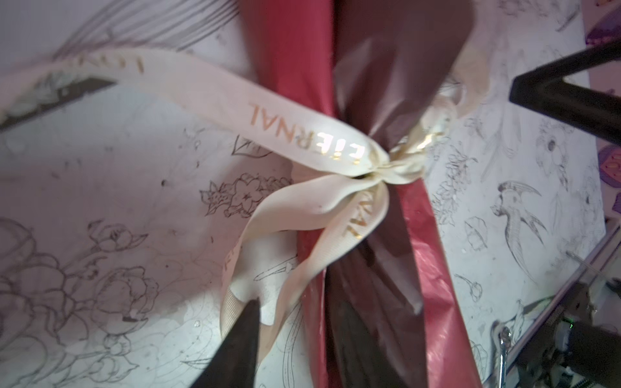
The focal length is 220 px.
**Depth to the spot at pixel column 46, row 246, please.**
10.2 cm

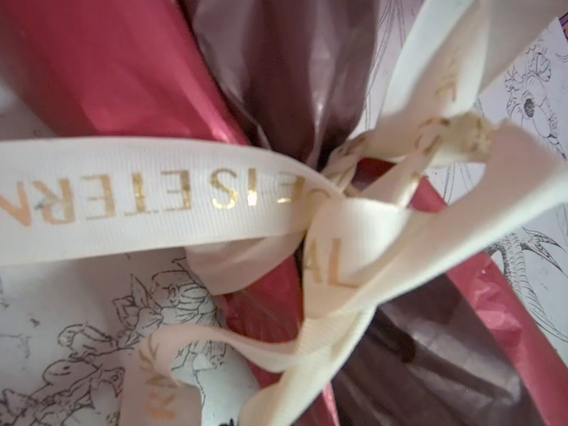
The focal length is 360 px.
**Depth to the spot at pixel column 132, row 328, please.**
10.5 cm

